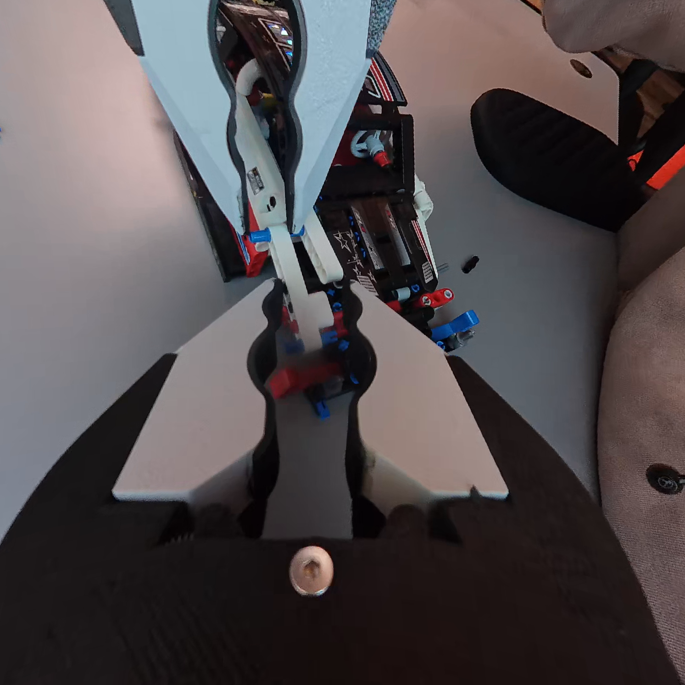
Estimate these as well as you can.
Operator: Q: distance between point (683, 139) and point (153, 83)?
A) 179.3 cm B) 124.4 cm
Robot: B)
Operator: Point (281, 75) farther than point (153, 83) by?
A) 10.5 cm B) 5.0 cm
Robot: B)
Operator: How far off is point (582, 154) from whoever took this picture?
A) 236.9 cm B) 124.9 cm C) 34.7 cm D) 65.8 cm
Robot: C)
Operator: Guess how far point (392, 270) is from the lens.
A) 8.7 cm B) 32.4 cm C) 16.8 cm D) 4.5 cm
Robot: C)
